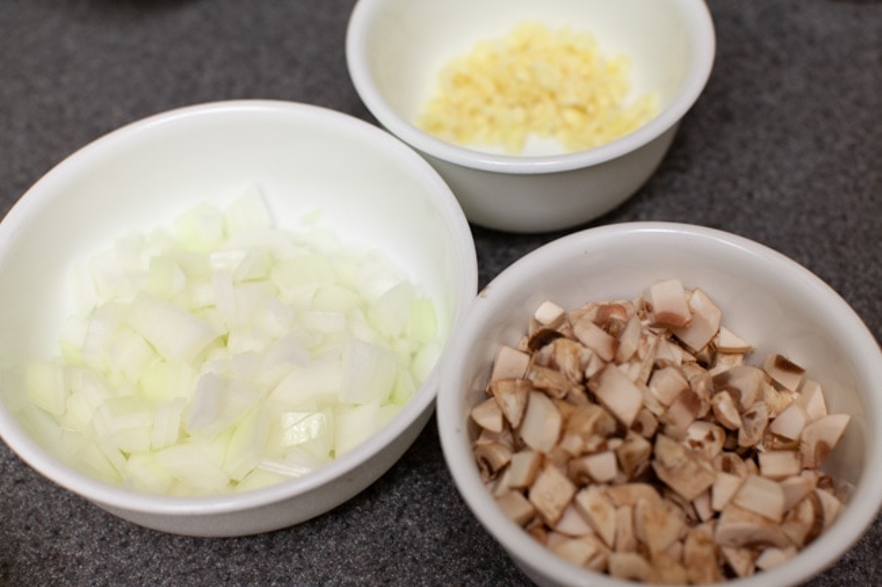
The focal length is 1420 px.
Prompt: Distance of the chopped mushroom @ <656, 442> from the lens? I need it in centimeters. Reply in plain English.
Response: The chopped mushroom @ <656, 442> lies at roughly 34.7 cm from the camera.

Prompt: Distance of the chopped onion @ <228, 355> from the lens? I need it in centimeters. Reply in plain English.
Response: The chopped onion @ <228, 355> lies at roughly 40.2 cm from the camera.

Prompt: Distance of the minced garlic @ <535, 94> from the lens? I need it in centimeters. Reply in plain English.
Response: The minced garlic @ <535, 94> lies at roughly 47.6 cm from the camera.

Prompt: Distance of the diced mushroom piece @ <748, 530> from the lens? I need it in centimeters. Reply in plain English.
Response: The diced mushroom piece @ <748, 530> lies at roughly 33.3 cm from the camera.

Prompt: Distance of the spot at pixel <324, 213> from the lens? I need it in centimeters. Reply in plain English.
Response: The spot at pixel <324, 213> lies at roughly 45.5 cm from the camera.

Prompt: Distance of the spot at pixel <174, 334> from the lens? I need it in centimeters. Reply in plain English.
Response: The spot at pixel <174, 334> lies at roughly 39.7 cm from the camera.

